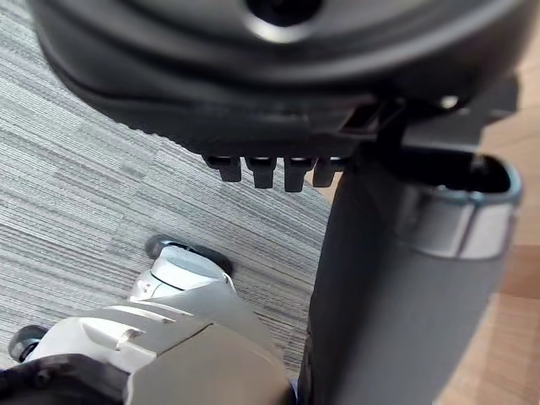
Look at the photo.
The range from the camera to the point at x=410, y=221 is 1.7 in.
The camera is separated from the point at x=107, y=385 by 3.2 in.
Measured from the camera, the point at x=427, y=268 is 1.7 in away.
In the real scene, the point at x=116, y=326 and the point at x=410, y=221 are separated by 4.8 in, point to point.
